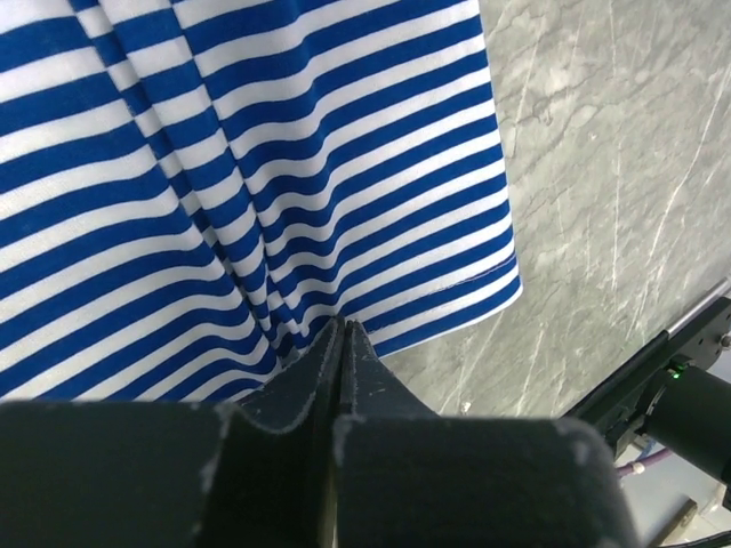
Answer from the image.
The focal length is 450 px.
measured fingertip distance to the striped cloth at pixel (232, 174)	6.6 centimetres
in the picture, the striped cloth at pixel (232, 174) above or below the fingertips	above
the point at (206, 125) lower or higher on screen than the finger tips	higher
